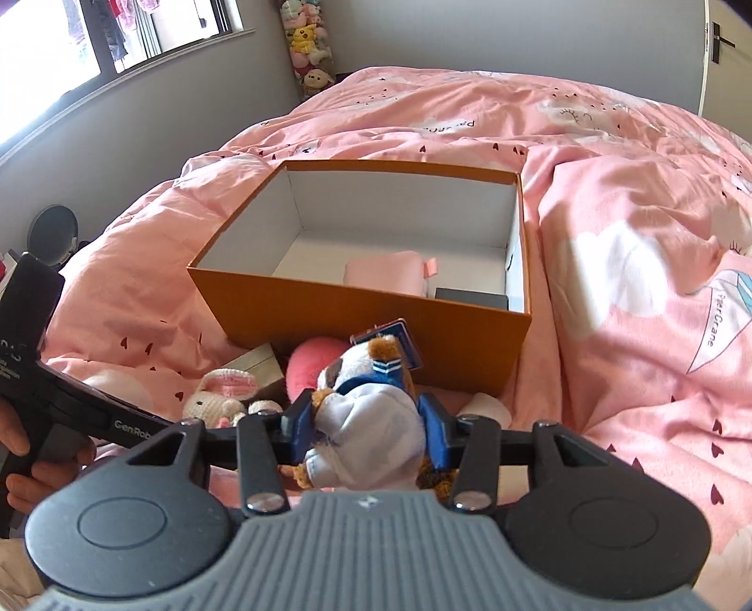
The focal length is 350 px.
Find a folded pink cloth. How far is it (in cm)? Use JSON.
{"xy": [386, 273], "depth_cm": 37.2}
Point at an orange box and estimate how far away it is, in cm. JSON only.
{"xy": [357, 310], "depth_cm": 26.8}
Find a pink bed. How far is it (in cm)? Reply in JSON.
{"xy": [635, 235], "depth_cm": 23.4}
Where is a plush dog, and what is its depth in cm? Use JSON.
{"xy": [372, 419], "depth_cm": 12.1}
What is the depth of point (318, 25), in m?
1.638
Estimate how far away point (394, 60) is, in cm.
179.4
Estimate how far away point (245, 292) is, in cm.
29.4
